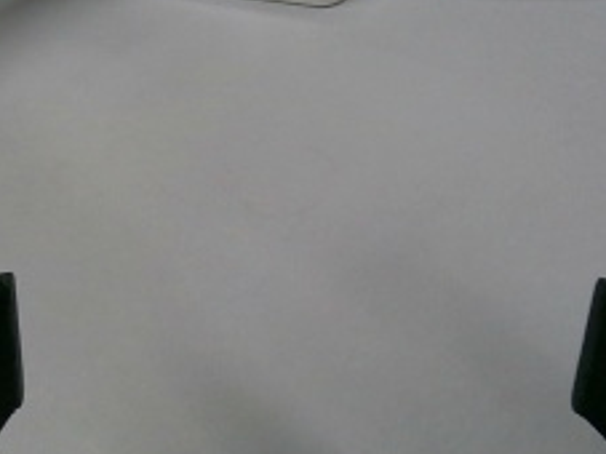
Q: Judging by depth only, is point (340, 337) nearer to the viewer than point (97, 287)?
A: Yes
Q: Tell me how far it is between point (129, 212) and point (465, 78). I need it in centimeters. Round it.
A: Approximately 15 centimeters
Q: How far away does point (62, 447) sit from the point where this was shot in centimeters? Round it.
A: Approximately 18 centimeters
Q: How far does the camera sit from point (129, 212) in centimeters? Round it.
A: Approximately 24 centimeters
Q: Estimate the real-world distance between point (62, 447) and point (420, 263). I need it in centimeters. Round it.
A: Approximately 13 centimeters
